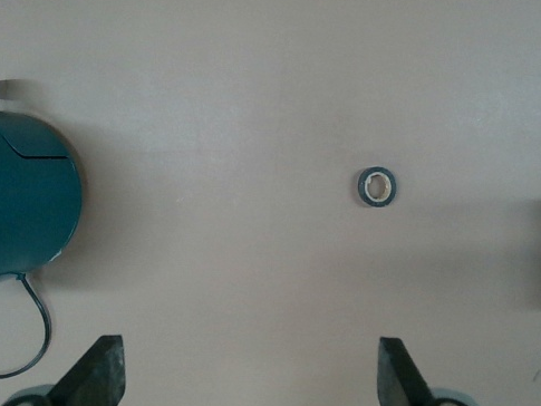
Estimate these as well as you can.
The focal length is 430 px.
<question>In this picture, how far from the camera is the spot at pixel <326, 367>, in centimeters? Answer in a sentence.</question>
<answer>The spot at pixel <326, 367> sits 62.6 cm from the camera.</answer>
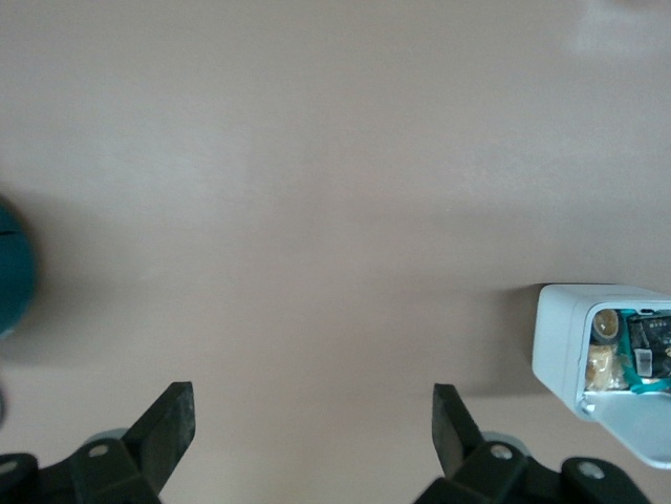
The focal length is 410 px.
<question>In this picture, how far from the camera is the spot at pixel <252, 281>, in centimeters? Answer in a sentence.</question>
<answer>The spot at pixel <252, 281> sits 56.1 cm from the camera.</answer>
